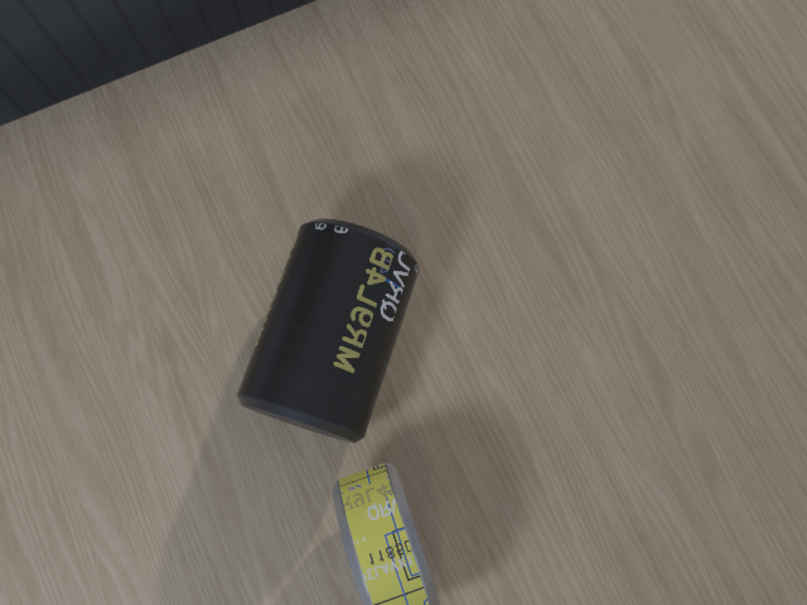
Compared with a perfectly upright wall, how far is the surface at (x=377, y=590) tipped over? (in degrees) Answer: 71 deg
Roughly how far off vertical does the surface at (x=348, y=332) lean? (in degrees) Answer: 67 deg
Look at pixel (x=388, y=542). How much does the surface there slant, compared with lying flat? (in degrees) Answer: 7 deg
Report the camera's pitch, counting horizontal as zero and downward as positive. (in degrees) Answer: 76 deg
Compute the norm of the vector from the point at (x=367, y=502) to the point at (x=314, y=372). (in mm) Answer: 70mm
